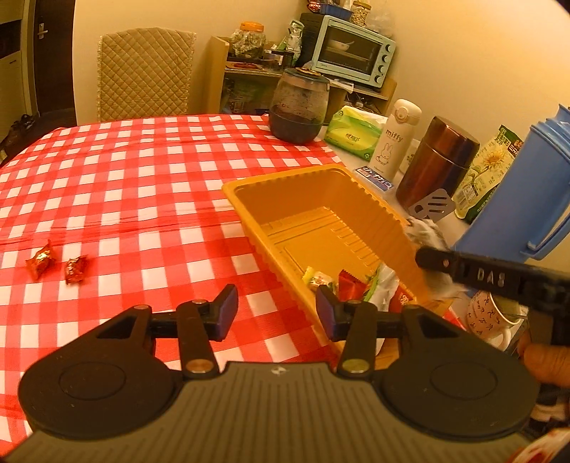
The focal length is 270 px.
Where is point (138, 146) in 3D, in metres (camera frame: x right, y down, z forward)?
(-0.265, -0.149, 0.442)

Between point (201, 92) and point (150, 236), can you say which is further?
point (201, 92)

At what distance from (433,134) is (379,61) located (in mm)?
997

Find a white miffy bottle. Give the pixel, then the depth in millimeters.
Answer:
(394, 139), 491 millimeters

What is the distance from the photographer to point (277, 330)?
0.855 ft

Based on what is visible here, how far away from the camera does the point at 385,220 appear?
36.0 cm

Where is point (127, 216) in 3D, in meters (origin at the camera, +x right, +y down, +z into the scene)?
(-0.205, -0.011, 0.321)

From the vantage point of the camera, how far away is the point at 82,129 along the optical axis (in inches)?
18.32

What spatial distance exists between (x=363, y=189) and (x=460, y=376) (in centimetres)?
35.8

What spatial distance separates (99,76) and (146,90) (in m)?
0.231

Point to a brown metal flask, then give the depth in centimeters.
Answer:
(436, 162), 41.5 centimeters

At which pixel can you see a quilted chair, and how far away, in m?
(143, 71), 0.873 m

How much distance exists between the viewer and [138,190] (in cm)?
36.6

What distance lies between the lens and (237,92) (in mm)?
1275

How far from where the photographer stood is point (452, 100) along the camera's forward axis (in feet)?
2.869

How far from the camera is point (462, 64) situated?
2.494ft

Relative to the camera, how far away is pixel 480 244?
1.106 feet

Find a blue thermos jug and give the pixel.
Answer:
(527,196)

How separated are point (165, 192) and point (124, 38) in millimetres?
914

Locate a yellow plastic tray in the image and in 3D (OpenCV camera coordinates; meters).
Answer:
(249, 192), at (-0.035, -0.040, 0.329)

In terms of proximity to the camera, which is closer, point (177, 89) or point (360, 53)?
point (177, 89)

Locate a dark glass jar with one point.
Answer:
(298, 107)

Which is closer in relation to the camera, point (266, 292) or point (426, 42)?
point (266, 292)
